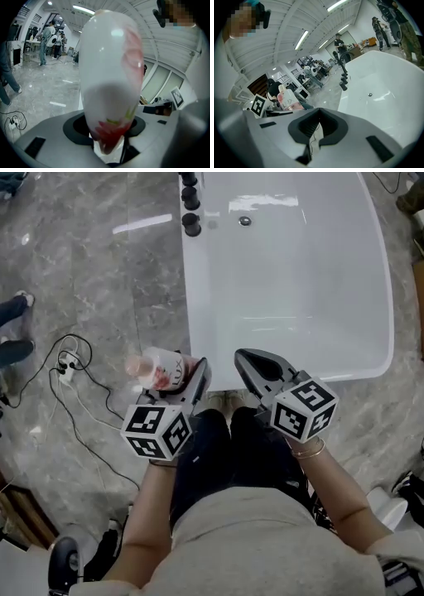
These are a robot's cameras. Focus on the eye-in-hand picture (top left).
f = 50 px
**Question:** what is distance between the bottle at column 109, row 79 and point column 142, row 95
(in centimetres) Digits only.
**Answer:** 376.4

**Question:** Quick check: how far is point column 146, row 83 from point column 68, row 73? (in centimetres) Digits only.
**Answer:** 418.3

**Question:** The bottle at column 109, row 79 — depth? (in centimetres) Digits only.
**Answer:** 5.5

